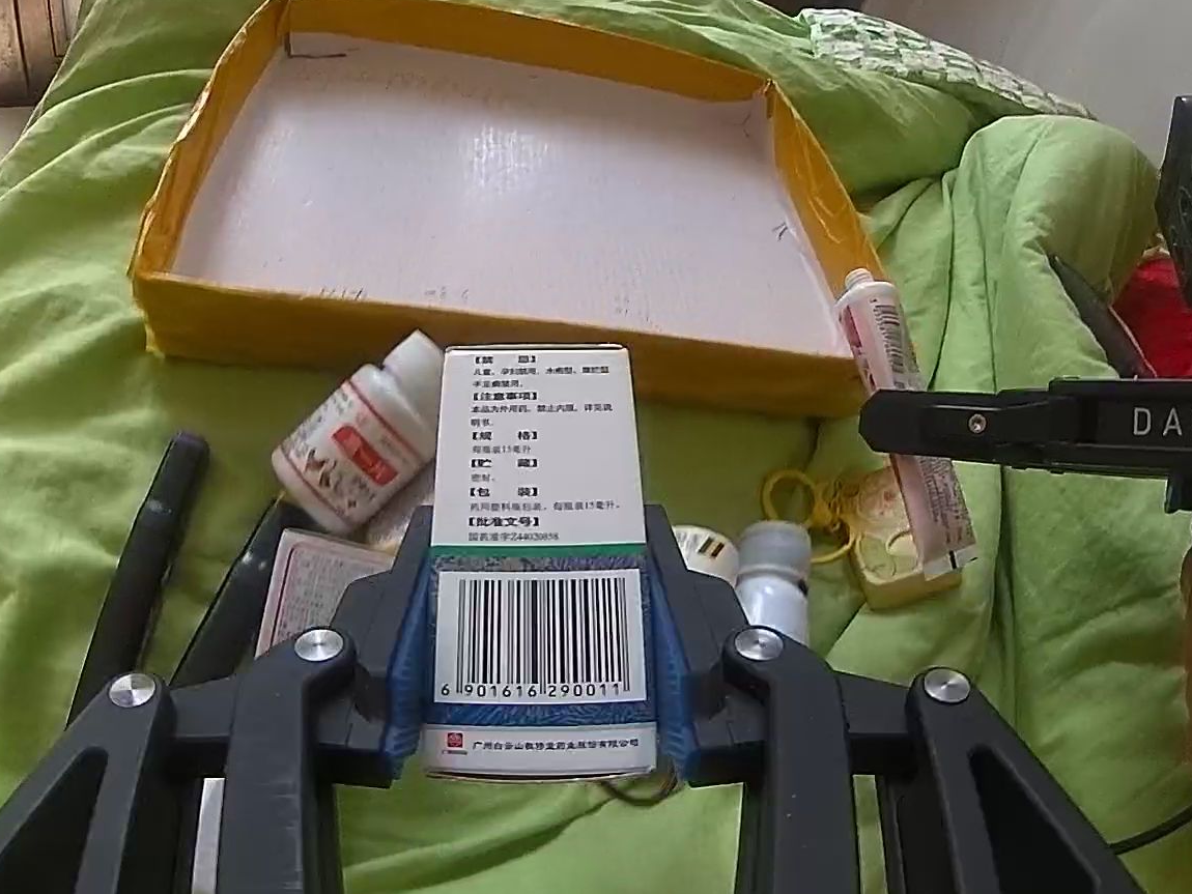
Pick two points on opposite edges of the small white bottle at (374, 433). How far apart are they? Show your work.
Real span ≈ 3.3 cm
Opposite edges: (334, 391), (415, 475)
Span in the image = sqrt((415 - 334)^2 + (475 - 391)^2) = 117 px
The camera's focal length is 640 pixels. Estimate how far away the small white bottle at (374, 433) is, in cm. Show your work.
Distance from the camera = focal length * real span / span in the image = 640 * 3.3 / 117 = 18.1 cm
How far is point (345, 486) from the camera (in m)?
0.171
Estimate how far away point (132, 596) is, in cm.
14.2
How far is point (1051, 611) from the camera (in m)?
0.179
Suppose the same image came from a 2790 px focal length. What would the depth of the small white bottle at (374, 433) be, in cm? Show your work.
Distance from the camera = focal length * real span / span in the image = 2790 * 3.3 / 117 = 78.7 cm
